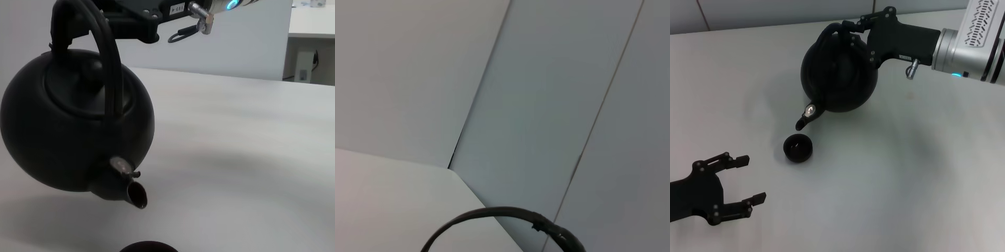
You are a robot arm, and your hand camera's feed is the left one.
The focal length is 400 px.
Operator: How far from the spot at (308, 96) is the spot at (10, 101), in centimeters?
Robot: roughly 55.3 cm
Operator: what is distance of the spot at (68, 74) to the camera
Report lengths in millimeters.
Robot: It's about 311 mm away.
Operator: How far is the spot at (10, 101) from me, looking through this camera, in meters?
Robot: Approximately 0.308 m.
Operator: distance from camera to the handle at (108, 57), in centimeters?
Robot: Its depth is about 27.1 cm.
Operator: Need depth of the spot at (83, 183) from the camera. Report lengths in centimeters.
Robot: 30.2 cm.
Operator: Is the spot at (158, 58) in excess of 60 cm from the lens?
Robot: yes
